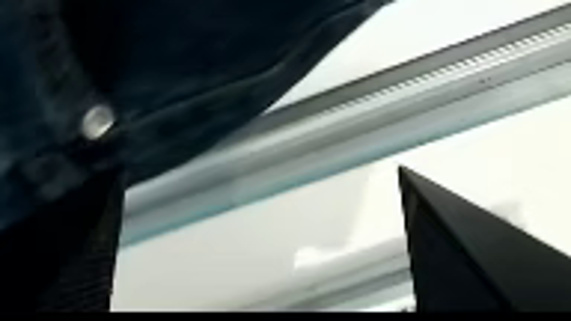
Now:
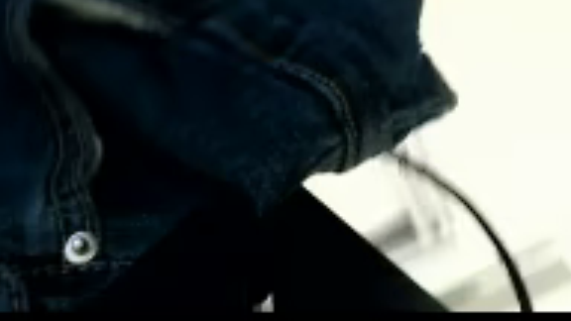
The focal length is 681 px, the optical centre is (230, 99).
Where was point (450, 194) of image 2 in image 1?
out of view
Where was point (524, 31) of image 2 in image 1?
out of view
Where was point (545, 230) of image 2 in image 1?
out of view
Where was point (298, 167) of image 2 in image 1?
moved
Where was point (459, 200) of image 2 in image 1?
out of view
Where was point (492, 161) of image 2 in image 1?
out of view
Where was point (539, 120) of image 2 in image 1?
out of view
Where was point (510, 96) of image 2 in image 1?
out of view
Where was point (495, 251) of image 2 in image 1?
out of view
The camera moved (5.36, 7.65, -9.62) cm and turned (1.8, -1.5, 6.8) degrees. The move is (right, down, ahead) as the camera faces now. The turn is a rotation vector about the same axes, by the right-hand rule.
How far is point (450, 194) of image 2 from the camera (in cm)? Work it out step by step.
Same point in image 1: out of view, so can't triangulate
Estimated depth: about 43.3 cm
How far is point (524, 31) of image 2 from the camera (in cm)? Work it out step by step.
Same point in image 1: out of view, so can't triangulate
Estimated depth: about 38.6 cm
